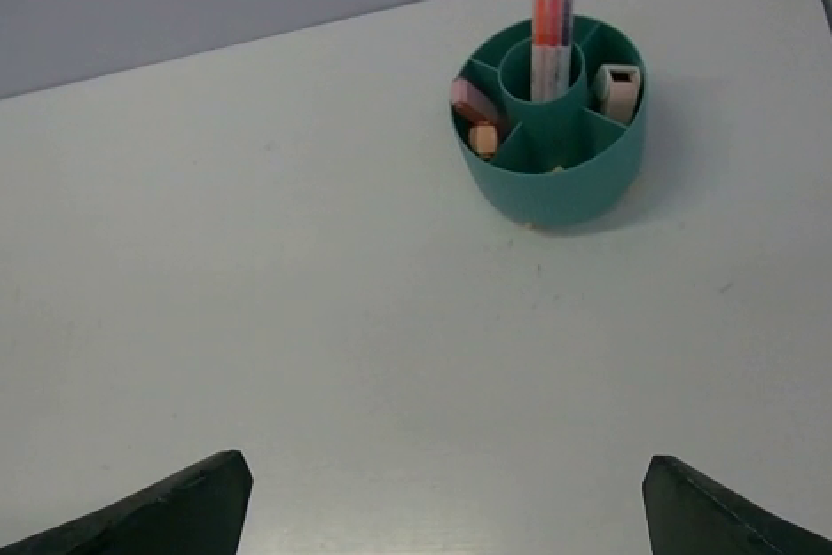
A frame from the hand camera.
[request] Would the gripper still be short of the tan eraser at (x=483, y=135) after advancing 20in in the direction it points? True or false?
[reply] false
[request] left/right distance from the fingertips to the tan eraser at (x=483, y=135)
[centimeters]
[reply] My estimate is 1.3cm right.
